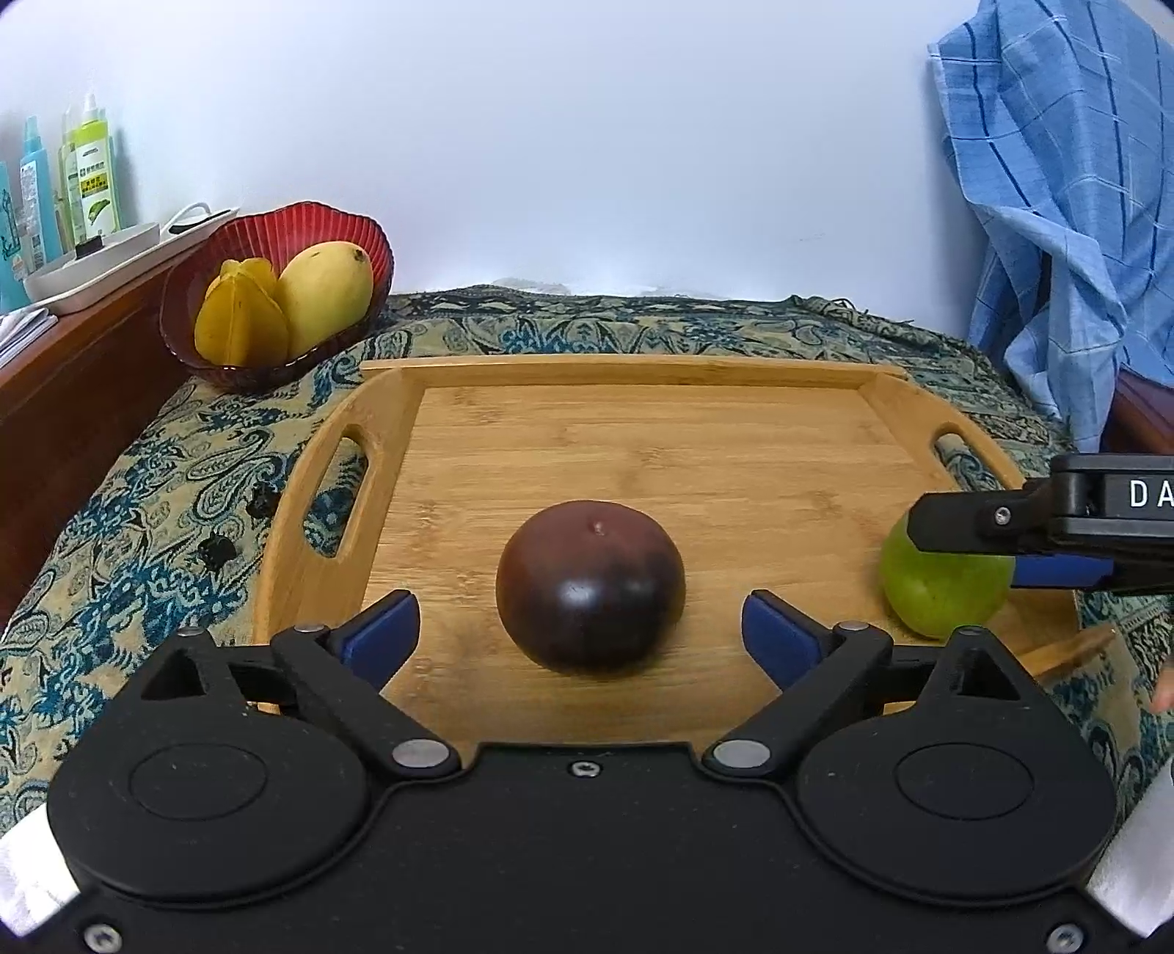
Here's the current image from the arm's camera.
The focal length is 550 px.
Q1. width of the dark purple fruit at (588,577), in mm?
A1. about 63 mm

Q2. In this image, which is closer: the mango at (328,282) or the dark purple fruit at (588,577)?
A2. the dark purple fruit

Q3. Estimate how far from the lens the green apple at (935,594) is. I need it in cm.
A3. about 16.8 cm

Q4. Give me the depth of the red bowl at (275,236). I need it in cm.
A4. about 45.6 cm

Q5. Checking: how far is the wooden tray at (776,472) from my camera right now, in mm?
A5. about 282 mm

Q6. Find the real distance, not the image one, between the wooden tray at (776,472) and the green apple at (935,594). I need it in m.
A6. about 0.125 m

